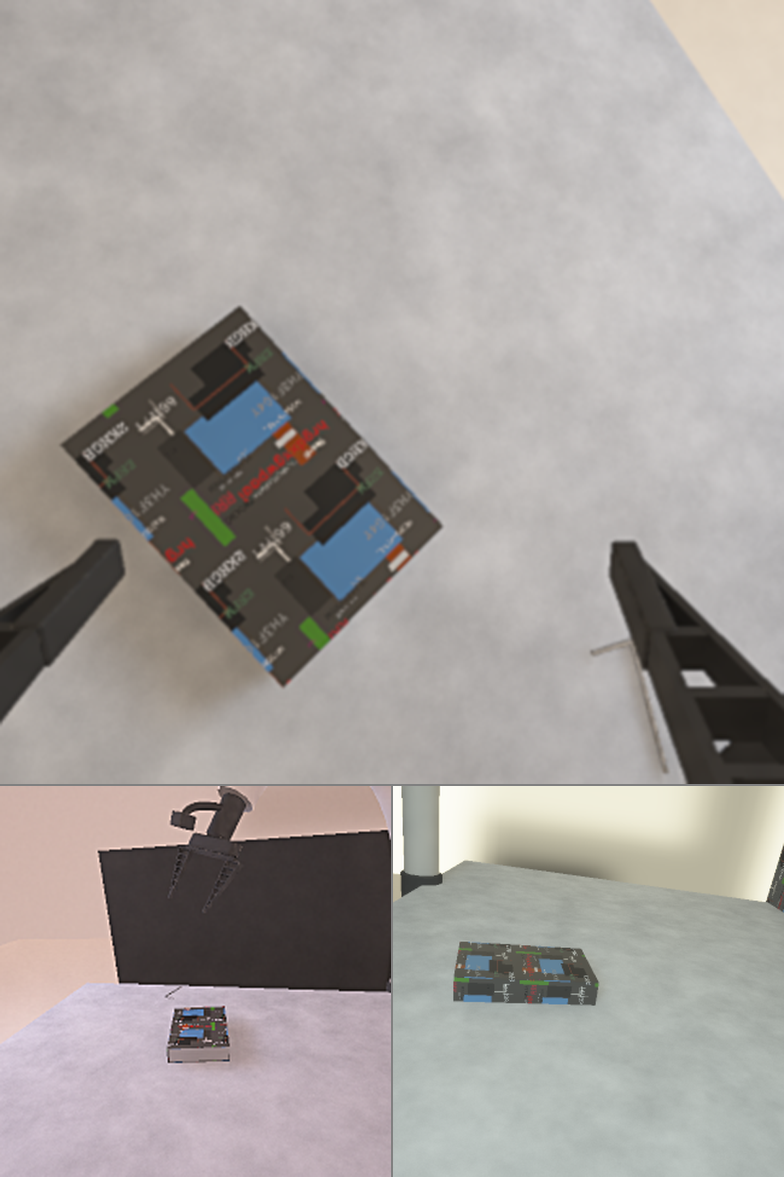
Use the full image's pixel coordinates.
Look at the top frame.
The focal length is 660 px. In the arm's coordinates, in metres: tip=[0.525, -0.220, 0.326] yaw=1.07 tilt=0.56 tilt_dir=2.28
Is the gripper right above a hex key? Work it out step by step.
Hex key: pixel (645, 693)
Where the gripper would land: (331, 530)
Offset right in the image ~ 0.195 m
Offset up in the image ~ -0.098 m
Image right, in the arm's axes = (cos(yaw), sin(yaw)) = (cos(1.07), sin(1.07)) = (0.480, 0.877)
Image up, in the arm's axes = (-sin(yaw), cos(yaw)) = (-0.877, 0.480)
Move = offset right * image right + offset up * image up = 0.195 * (0.480, 0.877) + (-0.098) * (-0.877, 0.480) = (0.180, 0.124) m
Goal = tip + move = (0.525, -0.220) + (0.180, 0.124) = (0.705, -0.096) m
Length of the move = sqrt(0.180**2 + 0.124**2) = 0.219 m
Lined up (within 0.02 m)? 0.219 >= 0.02, so no
